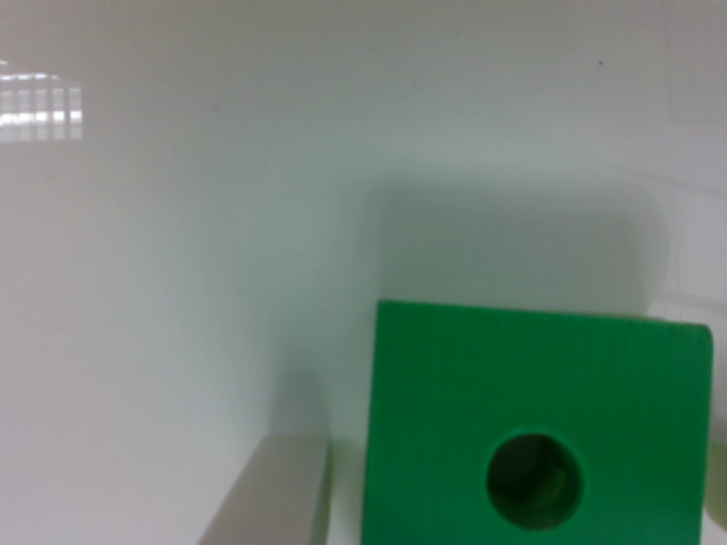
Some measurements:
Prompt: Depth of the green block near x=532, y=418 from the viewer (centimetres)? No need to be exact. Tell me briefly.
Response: 12 cm or so.

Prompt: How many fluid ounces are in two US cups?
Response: 16 fluid ounces

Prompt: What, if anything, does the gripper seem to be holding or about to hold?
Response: Apparently the green block with a hole

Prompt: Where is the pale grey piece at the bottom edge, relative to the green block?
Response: Next to it, on its left

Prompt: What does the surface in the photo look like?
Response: It is a smooth, shiny, whitish surface with a few tiny dark specks.

